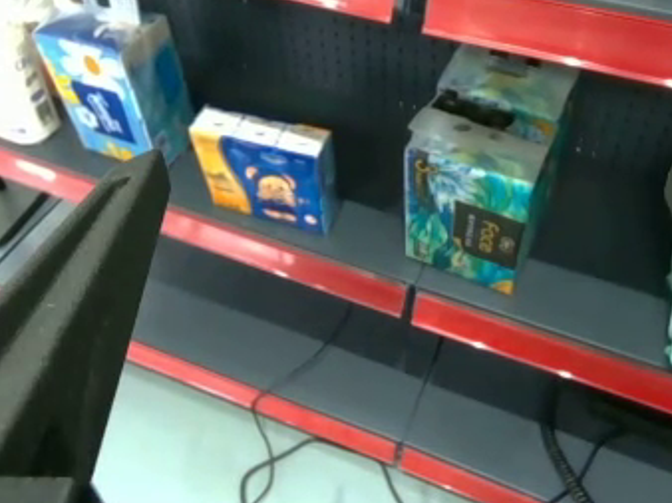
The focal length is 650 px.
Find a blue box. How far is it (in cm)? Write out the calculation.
Location: (116, 70)
Endpoints: (66, 105), (180, 69)
Size in pixels = √((180 - 66)² + (105 - 69)²) = 120 px
Physical size ≈ 14.8 cm
Distance from the camera = focal length · physical size / size in pixels = 650 · 14.8 / 120 = 80.2 cm
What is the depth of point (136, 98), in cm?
75.3
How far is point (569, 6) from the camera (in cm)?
42.9
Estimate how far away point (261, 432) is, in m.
1.140
